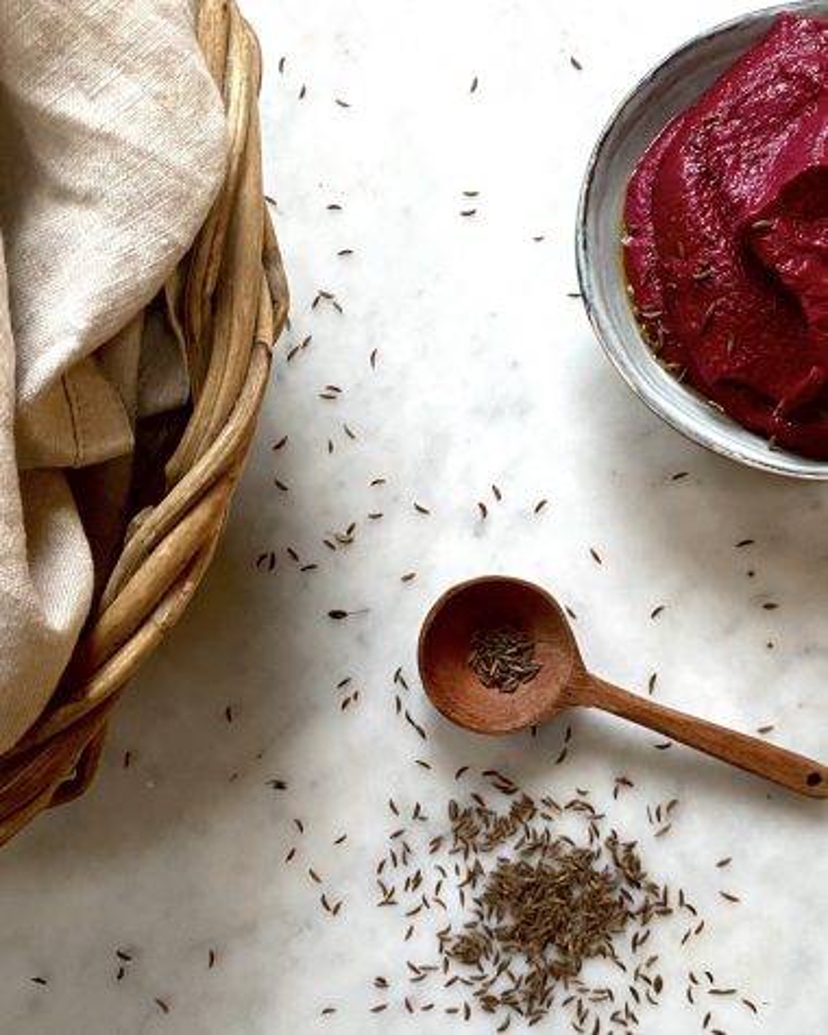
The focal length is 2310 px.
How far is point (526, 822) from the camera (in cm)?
62.6
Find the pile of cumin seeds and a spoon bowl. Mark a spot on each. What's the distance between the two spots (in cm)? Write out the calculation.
Pile of cumin seeds: pixel (534, 916), depth ≈ 62.4 cm
Spoon bowl: pixel (491, 615), depth ≈ 62.7 cm
Offset in the image plane ≈ 8.2 cm
Depth offset = 62.7 − 62.4 = 0.3 cm
Total distance = √(offset in the image plane² + depth offset²) = √(8.2² + 0.3²) = 8.2 cm
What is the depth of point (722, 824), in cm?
62.7
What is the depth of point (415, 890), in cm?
62.9
